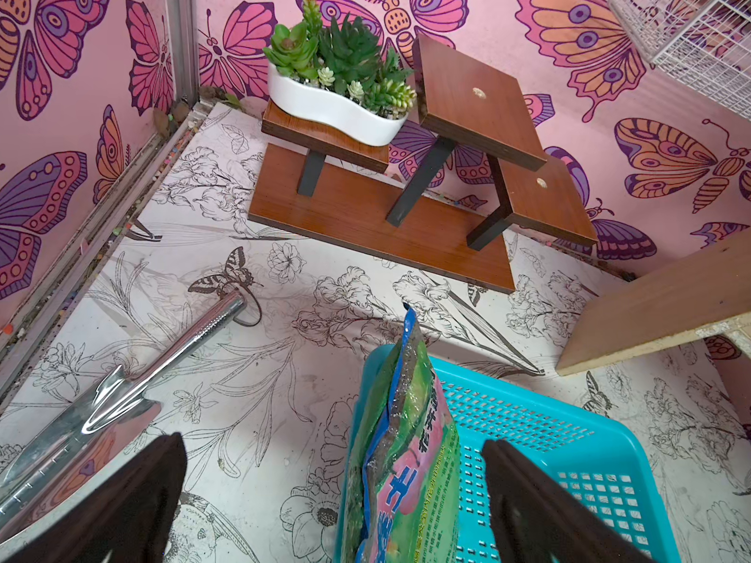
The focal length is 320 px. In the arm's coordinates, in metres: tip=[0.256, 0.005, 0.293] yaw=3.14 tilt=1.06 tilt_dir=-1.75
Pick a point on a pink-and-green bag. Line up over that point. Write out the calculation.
Pink-and-green bag: pixel (406, 463)
Spot straight below the gripper: (251, 478)
Error right in the image ≈ 0.079 m
Error up in the image ≈ 0.004 m
Image right, in the arm's axes = (cos(yaw), sin(yaw)) = (cos(3.14), sin(3.14)) = (-1.000, 0.002)
Image up, in the arm's axes = (-sin(yaw), cos(yaw)) = (-0.002, -1.000)
Move = error right * image right + error up * image up = 0.079 * (-1.000, 0.002) + 0.004 * (-0.002, -1.000) = (-0.079, -0.004) m
Target = tip + move = (0.256, 0.005) + (-0.079, -0.004) = (0.177, 0.001) m
Distance to move = sqrt((-0.079)^2 + (-0.004)^2) = 0.079 m
Already lined up (within 0.02 m)? 0.079 >= 0.02, so no
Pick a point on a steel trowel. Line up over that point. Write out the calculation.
Steel trowel: pixel (118, 399)
Spot straight below the gripper: (251, 478)
Error right in the image ≈ -0.135 m
Error up in the image ≈ 0.061 m
Image right, in the arm's axes = (cos(yaw), sin(yaw)) = (cos(3.14), sin(3.14)) = (-1.000, 0.002)
Image up, in the arm's axes = (-sin(yaw), cos(yaw)) = (-0.002, -1.000)
Move = error right * image right + error up * image up = -0.135 * (-1.000, 0.002) + 0.061 * (-0.002, -1.000) = (0.135, -0.061) m
Target = tip + move = (0.256, 0.005) + (0.135, -0.061) = (0.391, -0.056) m
Distance to move = sqrt(0.135^2 + (-0.061)^2) = 0.148 m
Already lined up (within 0.02 m)? 0.148 >= 0.02, so no
